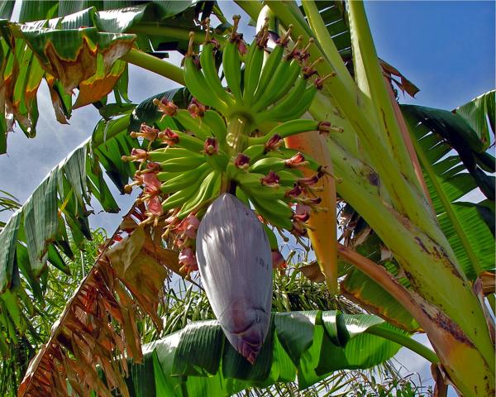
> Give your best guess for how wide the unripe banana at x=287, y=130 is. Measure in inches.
It's about 0.9 inches across.
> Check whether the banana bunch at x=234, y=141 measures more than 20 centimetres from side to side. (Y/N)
Y.
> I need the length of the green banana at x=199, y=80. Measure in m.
Roughly 0.142 metres at its longest.
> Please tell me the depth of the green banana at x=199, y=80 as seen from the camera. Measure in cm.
148.7 centimetres, roughly.
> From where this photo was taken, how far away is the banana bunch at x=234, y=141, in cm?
143.4 centimetres from the camera.
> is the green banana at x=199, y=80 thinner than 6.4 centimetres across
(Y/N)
Y.
